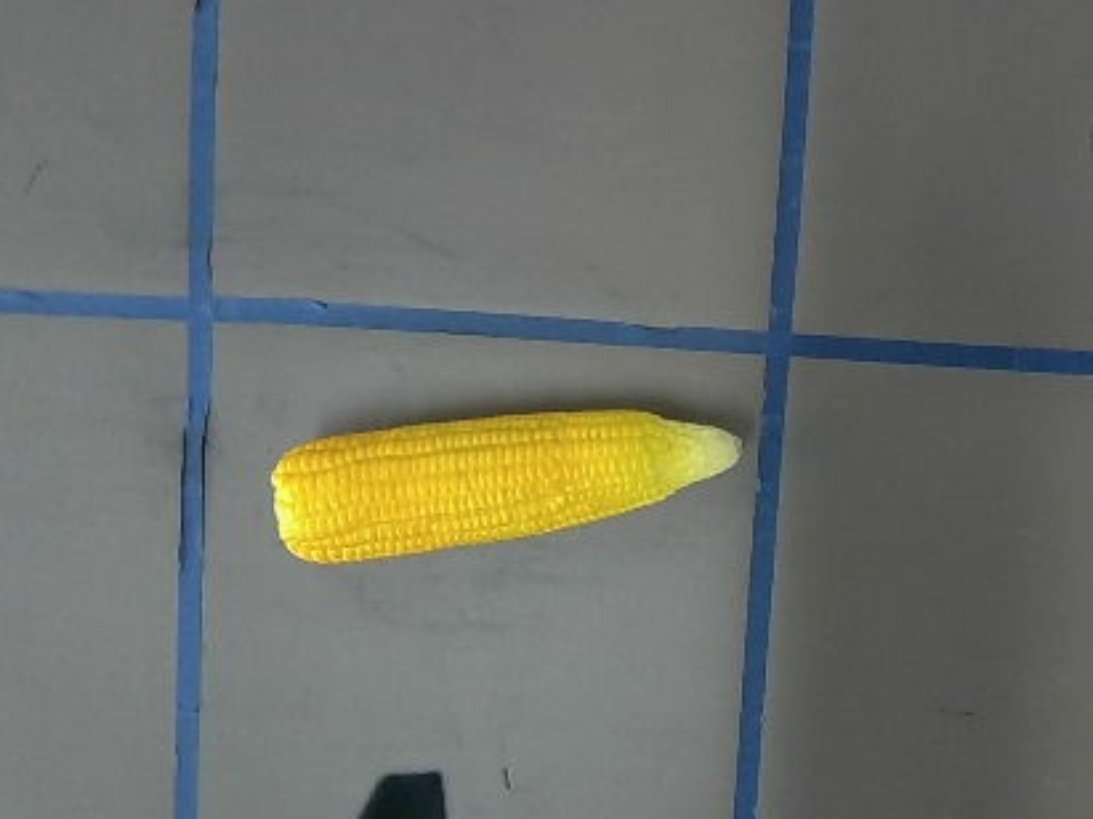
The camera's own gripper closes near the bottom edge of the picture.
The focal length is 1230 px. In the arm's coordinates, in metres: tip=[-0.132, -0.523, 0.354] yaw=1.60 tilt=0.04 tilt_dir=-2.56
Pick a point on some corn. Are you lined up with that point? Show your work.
Corn: at (429, 485)
Going straight down, the gripper lands at: (763, 429)
Offset right in the image ≈ -0.128 m
Offset up in the image ≈ -0.013 m
Image right, in the arm's axes = (cos(yaw), sin(yaw)) = (cos(1.60), sin(1.60)) = (-0.029, 1.000)
Image up, in the arm's axes = (-sin(yaw), cos(yaw)) = (-1.000, -0.029)
Move = offset right × image right + offset up × image up = -0.128 × (-0.029, 1.000) + (-0.013) × (-1.000, -0.029) = (0.017, -0.128) m
Target = tip + move = (-0.132, -0.523) + (0.017, -0.128) = (-0.115, -0.651) m
Length of the move = √(0.017² + (-0.128)²) = 0.129 m
Lined up (within 0.02 m)? 0.129 ≥ 0.02, so no
